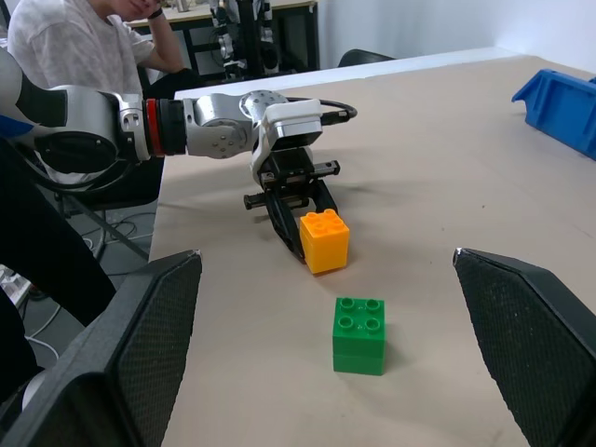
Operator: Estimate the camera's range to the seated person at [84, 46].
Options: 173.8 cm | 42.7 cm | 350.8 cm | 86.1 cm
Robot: 86.1 cm
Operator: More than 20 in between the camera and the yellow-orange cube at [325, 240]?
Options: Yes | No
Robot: No
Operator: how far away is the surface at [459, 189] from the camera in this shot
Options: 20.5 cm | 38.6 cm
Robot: 38.6 cm
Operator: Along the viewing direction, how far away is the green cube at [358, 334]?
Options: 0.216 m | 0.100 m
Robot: 0.216 m
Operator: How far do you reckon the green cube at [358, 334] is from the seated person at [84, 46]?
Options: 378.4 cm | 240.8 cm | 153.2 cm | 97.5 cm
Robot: 97.5 cm
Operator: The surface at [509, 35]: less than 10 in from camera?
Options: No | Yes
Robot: No
